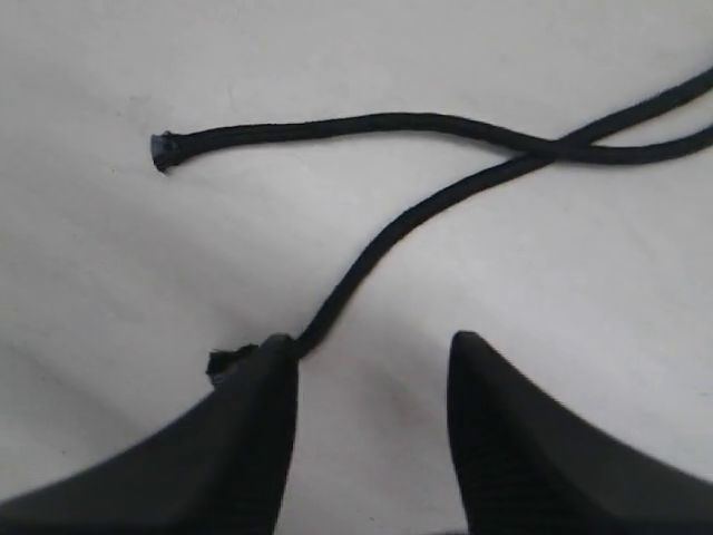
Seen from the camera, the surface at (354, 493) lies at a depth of 0.190 m.
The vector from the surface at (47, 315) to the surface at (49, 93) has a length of 0.084 m.
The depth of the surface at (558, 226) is 0.196 m.
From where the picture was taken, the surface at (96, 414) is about 0.198 m away.
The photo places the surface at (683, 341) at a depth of 0.189 m.
